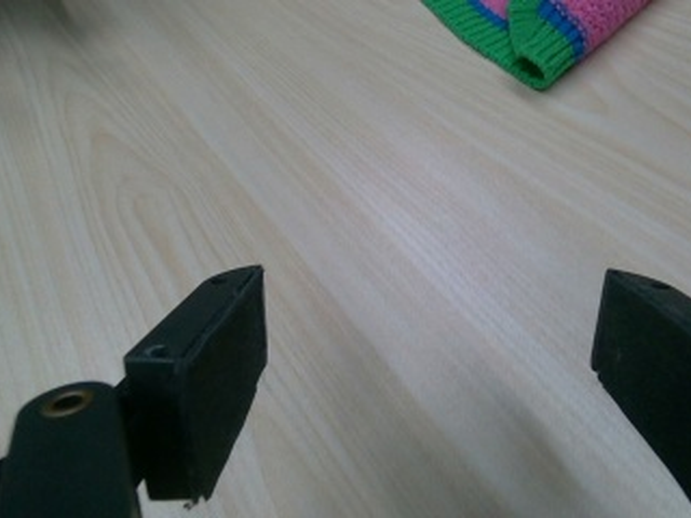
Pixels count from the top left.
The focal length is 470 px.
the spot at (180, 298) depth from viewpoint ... 16.4 cm
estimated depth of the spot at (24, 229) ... 19.6 cm
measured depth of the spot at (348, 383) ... 13.6 cm
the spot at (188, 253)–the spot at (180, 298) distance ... 1.8 cm
